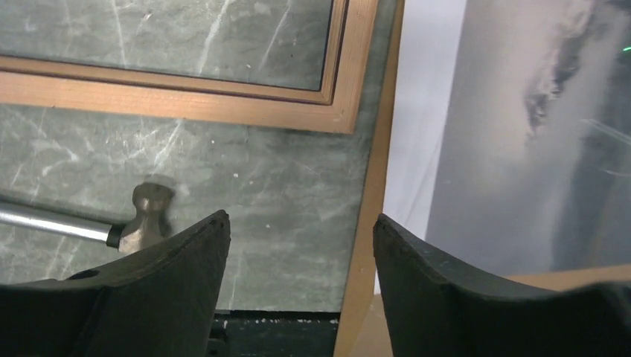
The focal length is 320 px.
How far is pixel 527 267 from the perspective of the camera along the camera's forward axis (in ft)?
0.916

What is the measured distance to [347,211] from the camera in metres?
0.232

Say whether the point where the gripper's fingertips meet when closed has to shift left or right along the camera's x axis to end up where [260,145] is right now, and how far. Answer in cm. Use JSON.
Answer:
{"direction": "left", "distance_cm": 2.8}

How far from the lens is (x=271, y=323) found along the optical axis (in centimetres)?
26.6

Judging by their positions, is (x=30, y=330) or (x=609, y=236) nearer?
(x=30, y=330)

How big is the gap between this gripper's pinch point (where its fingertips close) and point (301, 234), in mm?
88

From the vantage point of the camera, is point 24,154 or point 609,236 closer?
point 24,154

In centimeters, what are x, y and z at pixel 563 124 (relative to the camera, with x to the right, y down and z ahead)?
(17.6, -4.0, 22.4)

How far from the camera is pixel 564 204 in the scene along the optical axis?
25.6cm

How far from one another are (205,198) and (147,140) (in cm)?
5.0

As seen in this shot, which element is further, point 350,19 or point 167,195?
point 167,195

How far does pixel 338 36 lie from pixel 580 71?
0.546 feet

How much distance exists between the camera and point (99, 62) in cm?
16.9

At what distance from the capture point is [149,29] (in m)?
0.167

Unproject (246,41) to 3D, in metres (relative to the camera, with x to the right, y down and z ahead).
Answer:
(-0.037, -0.077, 0.176)

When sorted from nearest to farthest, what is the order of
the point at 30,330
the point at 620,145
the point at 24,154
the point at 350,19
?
1. the point at 30,330
2. the point at 350,19
3. the point at 24,154
4. the point at 620,145

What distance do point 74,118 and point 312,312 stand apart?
21.7 cm

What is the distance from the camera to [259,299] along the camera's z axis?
255mm

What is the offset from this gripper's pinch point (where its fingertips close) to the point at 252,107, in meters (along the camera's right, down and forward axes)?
(-0.027, -0.057, 0.023)

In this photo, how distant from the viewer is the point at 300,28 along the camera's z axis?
178 mm

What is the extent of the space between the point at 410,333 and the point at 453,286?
30mm

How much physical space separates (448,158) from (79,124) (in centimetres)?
23.0

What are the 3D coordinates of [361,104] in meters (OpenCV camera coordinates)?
(0.029, -0.047, 0.201)

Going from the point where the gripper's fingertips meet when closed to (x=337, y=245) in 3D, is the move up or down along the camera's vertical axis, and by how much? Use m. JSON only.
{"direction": "down", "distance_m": 0.032}

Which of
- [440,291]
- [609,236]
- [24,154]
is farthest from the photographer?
[609,236]

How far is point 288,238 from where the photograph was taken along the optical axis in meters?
0.235

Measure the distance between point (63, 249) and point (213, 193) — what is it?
4.23 inches
